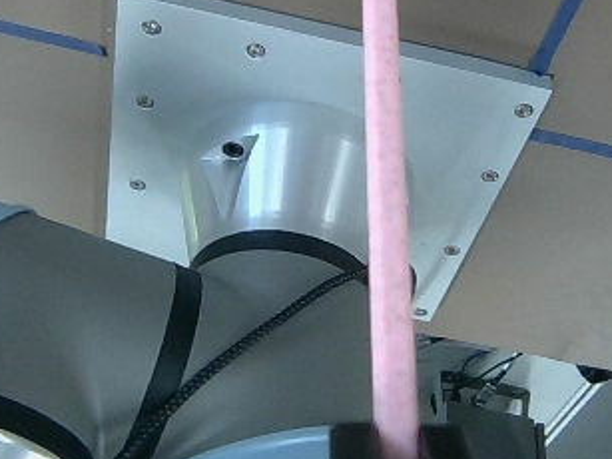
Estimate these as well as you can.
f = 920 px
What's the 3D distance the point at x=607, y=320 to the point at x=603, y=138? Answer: 20.0 cm.
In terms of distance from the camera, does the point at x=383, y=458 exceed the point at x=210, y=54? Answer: No.
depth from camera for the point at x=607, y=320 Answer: 70.3 cm.
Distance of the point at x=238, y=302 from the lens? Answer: 49.8 cm.
